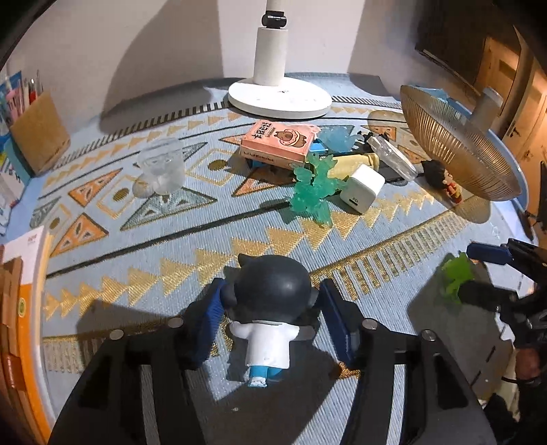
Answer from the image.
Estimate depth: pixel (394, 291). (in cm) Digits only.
13.0

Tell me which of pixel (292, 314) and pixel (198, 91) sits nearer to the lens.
pixel (292, 314)

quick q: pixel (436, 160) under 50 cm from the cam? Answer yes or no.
yes

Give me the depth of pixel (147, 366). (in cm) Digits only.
9.1

